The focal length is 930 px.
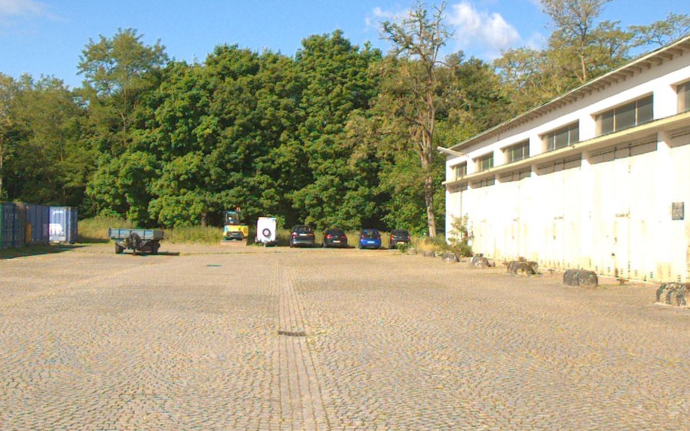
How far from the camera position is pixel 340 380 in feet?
32.2

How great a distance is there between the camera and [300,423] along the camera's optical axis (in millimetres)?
7732

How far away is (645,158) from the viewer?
25.6m

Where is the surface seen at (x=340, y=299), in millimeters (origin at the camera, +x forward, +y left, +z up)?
(20664, 93, -1789)

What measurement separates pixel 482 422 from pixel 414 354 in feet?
13.5

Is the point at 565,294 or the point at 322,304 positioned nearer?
the point at 322,304

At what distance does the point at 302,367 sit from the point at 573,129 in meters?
23.0

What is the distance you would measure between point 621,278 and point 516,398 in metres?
16.5

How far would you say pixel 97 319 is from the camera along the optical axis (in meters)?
15.6

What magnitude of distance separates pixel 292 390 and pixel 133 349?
3.43 metres

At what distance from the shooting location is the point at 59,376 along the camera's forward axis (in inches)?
375

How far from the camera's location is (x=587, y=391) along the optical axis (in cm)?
876

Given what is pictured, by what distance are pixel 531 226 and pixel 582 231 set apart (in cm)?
597

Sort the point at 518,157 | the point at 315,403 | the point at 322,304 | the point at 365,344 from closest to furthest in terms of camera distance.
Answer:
1. the point at 315,403
2. the point at 365,344
3. the point at 322,304
4. the point at 518,157

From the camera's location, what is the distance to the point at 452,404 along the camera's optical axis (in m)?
8.23

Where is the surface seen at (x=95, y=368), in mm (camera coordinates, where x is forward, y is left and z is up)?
(10092, 2741, -1599)

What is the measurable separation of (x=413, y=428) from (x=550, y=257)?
1101 inches

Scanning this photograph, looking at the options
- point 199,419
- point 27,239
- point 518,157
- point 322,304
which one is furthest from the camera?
point 27,239

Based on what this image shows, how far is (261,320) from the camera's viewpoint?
1624 centimetres

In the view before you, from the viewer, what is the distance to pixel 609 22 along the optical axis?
66068 millimetres

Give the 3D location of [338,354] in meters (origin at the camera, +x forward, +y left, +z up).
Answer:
(12.09, 0.09, -1.72)

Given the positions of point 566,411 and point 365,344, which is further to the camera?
point 365,344
